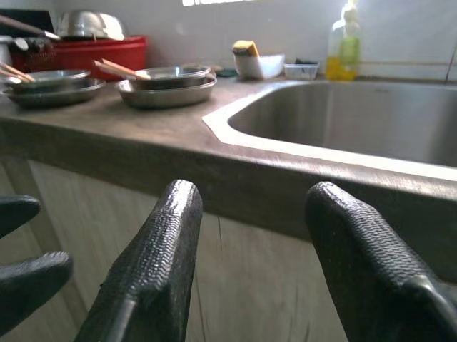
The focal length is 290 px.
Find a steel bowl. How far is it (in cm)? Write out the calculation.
Pixel: (181, 96)
Edges: (121, 95), (211, 90)
Span in the image = √((211 − 121)² + (95 − 90)²) = 90 px
True span ≈ 15.4 cm
Depth = focal length × true span ÷ span in the image = 290 × 15.4 ÷ 90 = 49.6 cm
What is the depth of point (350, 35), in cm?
63.1
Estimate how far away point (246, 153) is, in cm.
29.9
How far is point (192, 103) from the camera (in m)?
0.508
